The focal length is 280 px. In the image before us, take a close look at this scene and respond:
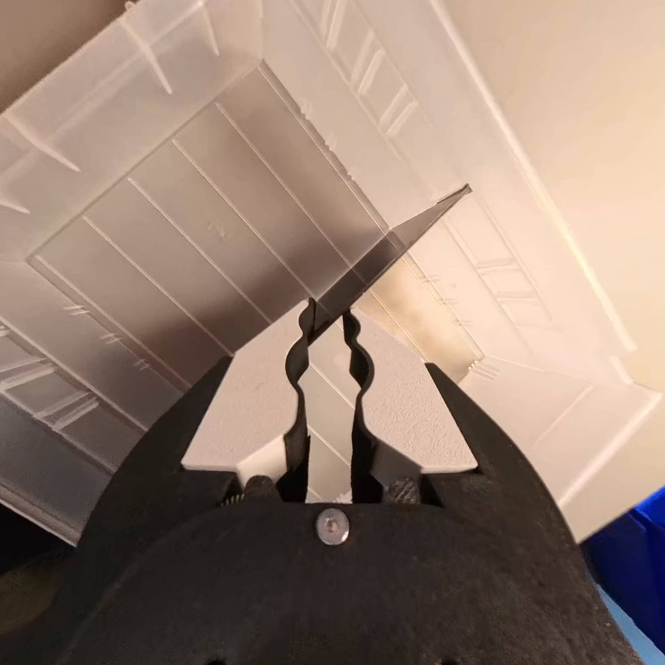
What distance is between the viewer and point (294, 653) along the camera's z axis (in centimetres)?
3.8

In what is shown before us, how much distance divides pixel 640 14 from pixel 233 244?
1.186 feet

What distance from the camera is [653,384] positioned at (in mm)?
285

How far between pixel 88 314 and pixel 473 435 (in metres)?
0.22

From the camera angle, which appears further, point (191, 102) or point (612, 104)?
point (612, 104)

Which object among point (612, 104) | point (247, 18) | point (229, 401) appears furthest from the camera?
point (612, 104)

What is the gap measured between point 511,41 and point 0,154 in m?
0.31

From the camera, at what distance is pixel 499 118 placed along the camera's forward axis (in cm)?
10.9

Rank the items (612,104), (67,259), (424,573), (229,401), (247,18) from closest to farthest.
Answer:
(424,573) < (229,401) < (247,18) < (67,259) < (612,104)

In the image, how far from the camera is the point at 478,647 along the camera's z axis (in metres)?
0.04

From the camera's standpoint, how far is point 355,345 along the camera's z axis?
105 mm

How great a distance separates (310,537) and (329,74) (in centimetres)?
19.9

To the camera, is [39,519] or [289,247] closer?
[39,519]

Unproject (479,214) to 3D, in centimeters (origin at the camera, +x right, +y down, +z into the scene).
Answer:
(7.5, -6.1, 14.4)

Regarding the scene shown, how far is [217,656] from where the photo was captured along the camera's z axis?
0.04 m

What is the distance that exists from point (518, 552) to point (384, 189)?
0.613 feet

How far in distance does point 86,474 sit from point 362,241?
19.7cm

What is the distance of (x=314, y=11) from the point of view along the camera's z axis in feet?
0.43

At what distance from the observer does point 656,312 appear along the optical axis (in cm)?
27.1

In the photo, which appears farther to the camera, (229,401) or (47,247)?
(47,247)

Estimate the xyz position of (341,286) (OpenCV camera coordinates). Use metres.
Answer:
(0.006, -0.031, 0.190)

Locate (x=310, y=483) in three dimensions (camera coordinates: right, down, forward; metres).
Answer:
(-0.017, 0.119, 0.224)

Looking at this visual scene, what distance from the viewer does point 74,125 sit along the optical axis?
0.415 ft
